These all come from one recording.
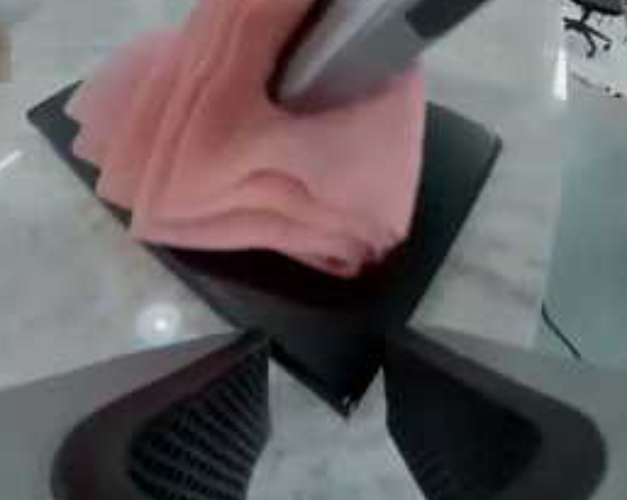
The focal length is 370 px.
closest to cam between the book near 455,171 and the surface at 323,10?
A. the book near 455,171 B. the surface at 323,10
B. the surface at 323,10
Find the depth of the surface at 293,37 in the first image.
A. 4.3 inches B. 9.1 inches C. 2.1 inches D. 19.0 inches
A. 4.3 inches
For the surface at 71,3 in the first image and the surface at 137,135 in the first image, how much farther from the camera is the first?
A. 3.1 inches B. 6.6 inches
B. 6.6 inches
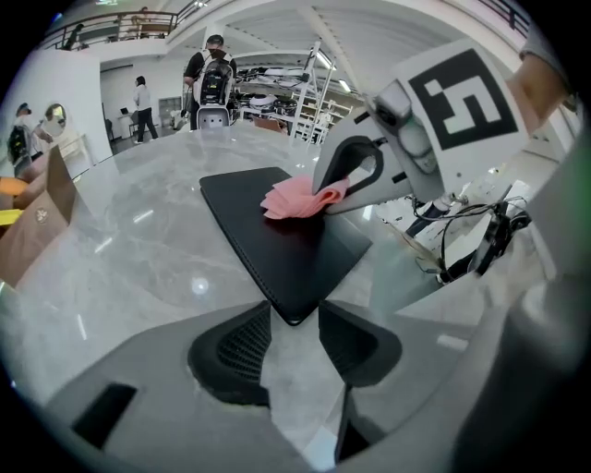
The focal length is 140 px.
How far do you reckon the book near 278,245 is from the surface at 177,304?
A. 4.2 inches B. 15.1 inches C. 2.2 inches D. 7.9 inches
A. 4.2 inches
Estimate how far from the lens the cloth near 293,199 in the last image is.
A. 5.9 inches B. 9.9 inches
A. 5.9 inches
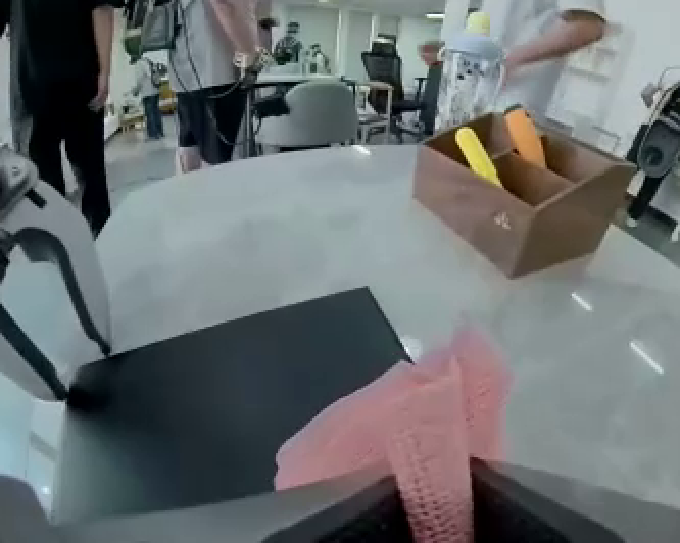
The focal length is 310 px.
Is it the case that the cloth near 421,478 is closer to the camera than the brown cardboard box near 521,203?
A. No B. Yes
B. Yes
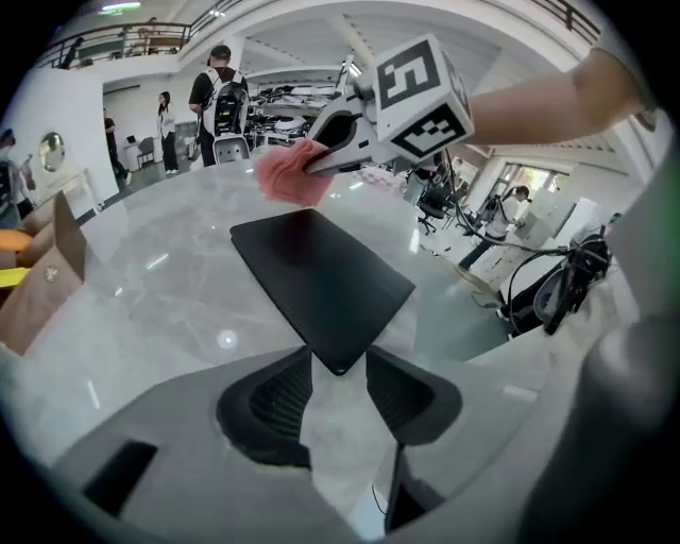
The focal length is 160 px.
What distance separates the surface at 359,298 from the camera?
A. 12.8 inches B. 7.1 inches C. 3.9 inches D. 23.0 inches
B. 7.1 inches
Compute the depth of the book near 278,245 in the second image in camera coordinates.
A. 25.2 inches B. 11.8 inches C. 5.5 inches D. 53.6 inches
C. 5.5 inches
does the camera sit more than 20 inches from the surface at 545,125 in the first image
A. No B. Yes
A. No
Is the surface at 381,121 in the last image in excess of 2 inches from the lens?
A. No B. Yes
B. Yes
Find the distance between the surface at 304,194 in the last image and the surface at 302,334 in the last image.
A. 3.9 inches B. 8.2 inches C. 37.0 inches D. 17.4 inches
B. 8.2 inches
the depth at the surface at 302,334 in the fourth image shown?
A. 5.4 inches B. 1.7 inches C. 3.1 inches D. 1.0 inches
A. 5.4 inches
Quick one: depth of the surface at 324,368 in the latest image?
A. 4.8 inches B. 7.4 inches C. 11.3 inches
A. 4.8 inches
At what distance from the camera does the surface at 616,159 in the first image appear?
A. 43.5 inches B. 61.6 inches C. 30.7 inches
B. 61.6 inches
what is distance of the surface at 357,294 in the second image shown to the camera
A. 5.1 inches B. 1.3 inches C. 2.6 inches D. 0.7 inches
A. 5.1 inches
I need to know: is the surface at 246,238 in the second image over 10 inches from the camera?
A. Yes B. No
B. No
